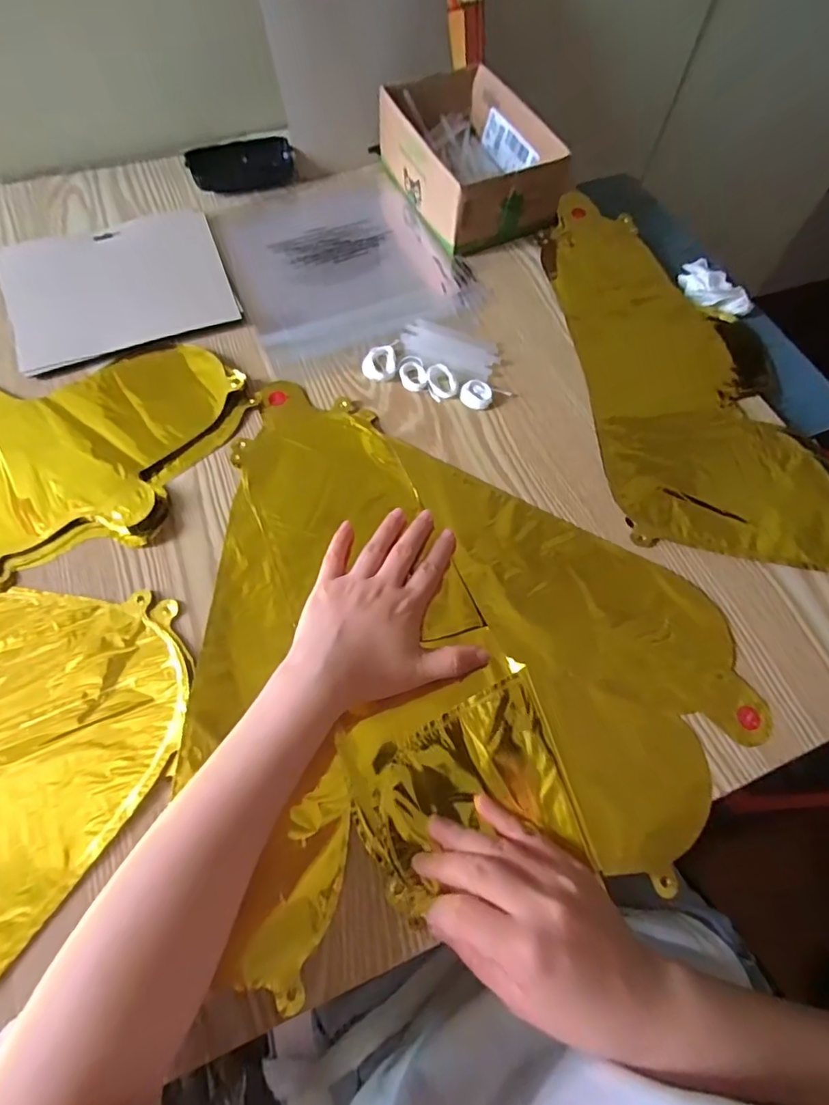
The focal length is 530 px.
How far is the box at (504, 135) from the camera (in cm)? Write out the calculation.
Edge pixels: (381, 159), (571, 159)
Physical span ≈ 19.8 cm
Span in pixels = 571 - 381 = 190 px
Distance = focal length * physical span / span in pixels = 530 * 19.8 / 190 = 55.2 cm
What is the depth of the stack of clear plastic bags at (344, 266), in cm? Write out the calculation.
Edge pixels: (256, 334), (464, 263)
Physical span ≈ 22.4 cm
Span in pixels = sqrt((464 - 256)^2 + (334 - 263)^2) = 220 px
Distance = focal length * physical span / span in pixels = 530 * 22.4 / 220 = 54.0 cm
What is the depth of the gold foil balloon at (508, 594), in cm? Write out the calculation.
Edge pixels: (281, 381), (285, 1018)
Physical span ≈ 46.5 cm
Span in pixels = sqrt((285 - 281)^2 + (1018 - 381)^2) = 637 px
Distance = focal length * physical span / span in pixels = 530 * 46.5 / 637 = 38.7 cm
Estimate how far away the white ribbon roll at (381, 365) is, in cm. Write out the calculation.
Edge pixels: (379, 345), (379, 382)
Physical span ≈ 3.3 cm
Span in pixels = 382 - 345 = 37 px
Distance = focal length * physical span / span in pixels = 530 * 3.3 / 37 = 47.3 cm
